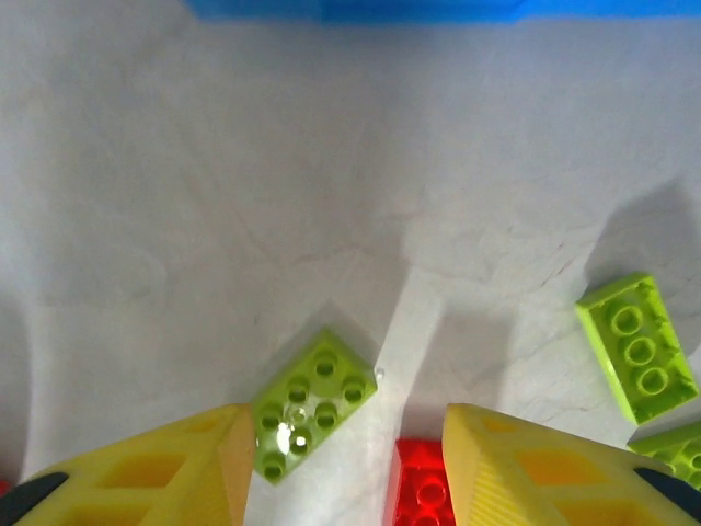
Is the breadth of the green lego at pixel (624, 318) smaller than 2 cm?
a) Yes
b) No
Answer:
b
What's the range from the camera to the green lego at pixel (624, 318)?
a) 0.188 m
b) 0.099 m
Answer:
a
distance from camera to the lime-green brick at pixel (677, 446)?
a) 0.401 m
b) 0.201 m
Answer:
b
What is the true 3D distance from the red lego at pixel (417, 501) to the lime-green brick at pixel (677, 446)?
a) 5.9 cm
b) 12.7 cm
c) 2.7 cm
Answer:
b
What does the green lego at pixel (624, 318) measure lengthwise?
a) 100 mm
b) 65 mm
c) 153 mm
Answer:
b
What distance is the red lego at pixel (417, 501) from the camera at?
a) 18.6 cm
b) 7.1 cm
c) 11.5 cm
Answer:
a
